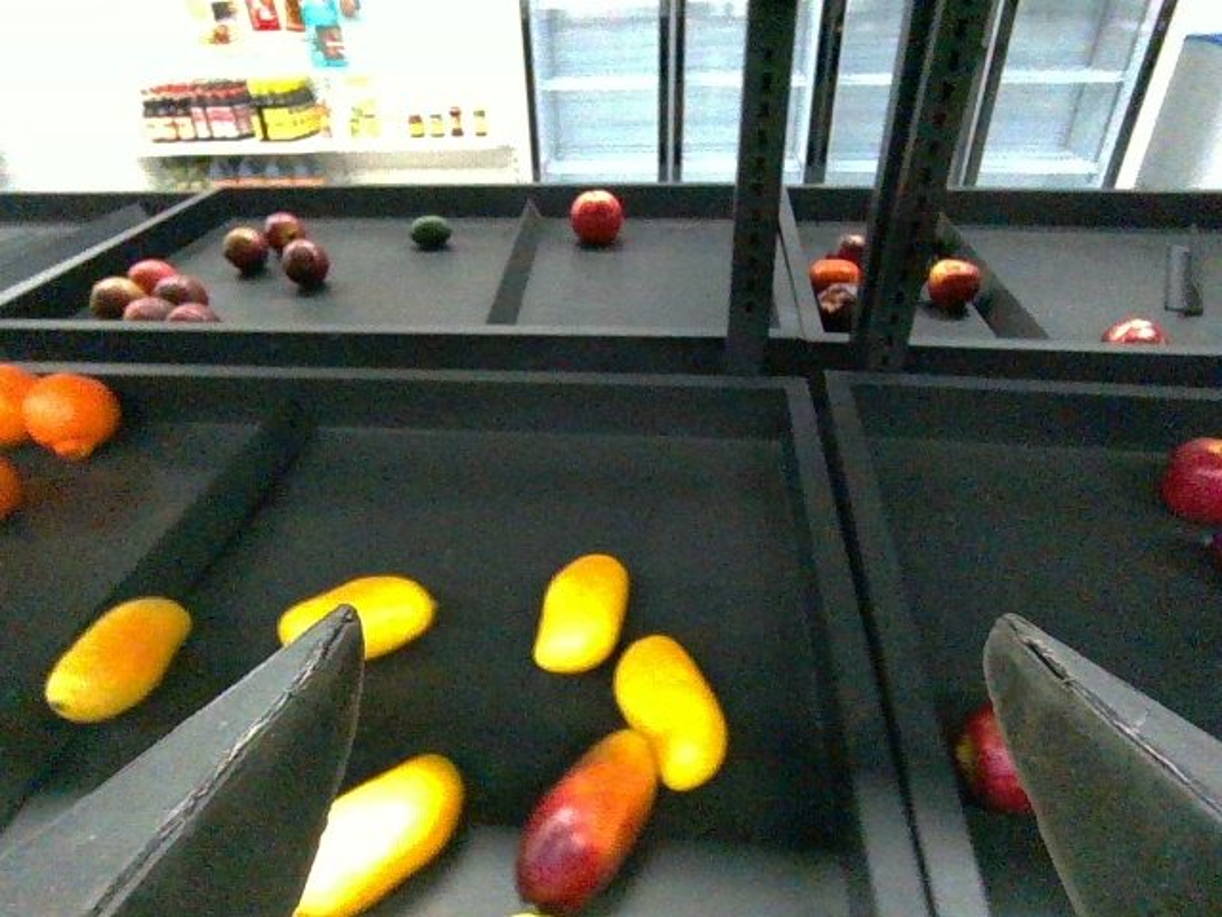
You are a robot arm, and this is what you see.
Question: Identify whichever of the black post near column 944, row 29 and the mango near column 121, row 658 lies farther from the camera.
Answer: the black post

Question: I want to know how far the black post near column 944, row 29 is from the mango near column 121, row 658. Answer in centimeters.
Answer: approx. 85.7 centimeters

